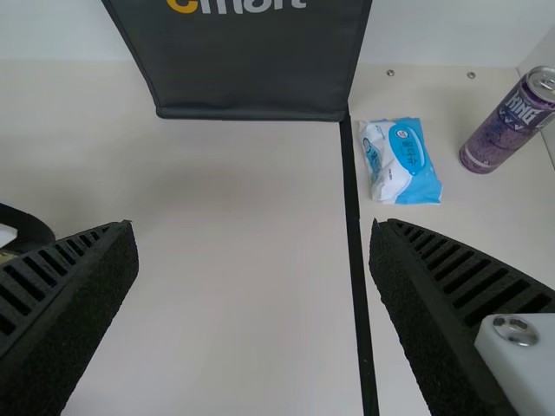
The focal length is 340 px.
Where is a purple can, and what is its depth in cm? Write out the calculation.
Pixel: (507, 126)
Edge pixels: (497, 106), (531, 136)
Size in the image = √((531 - 497)² + (136 - 106)²) = 45 px
True size ≈ 5.5 cm
Depth = focal length · true size / size in the image = 340 · 5.5 / 45 = 41.6 cm
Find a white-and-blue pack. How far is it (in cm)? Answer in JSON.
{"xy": [401, 160], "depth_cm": 44.5}
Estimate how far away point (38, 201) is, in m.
0.476
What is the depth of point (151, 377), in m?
0.383
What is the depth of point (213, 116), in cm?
53.5
